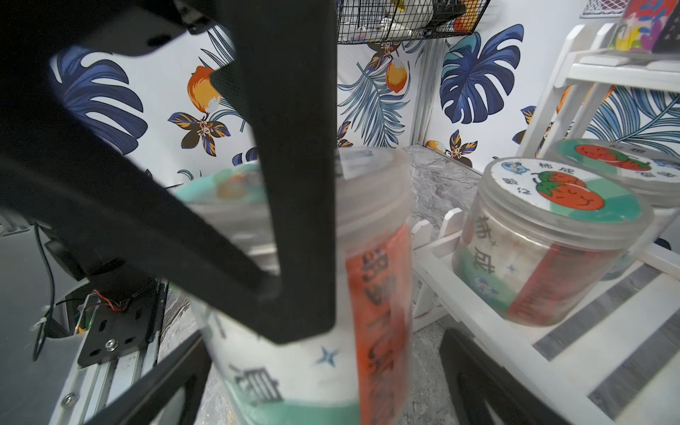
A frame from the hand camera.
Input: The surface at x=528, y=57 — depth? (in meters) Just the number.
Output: 0.498
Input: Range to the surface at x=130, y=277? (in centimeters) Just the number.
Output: 33.6
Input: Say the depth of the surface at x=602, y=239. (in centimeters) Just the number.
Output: 12.7
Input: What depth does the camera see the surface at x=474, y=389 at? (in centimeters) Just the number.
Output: 7.9
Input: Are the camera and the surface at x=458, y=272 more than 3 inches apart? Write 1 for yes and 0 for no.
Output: 1
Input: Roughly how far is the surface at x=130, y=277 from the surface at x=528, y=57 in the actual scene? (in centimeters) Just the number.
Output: 81.6
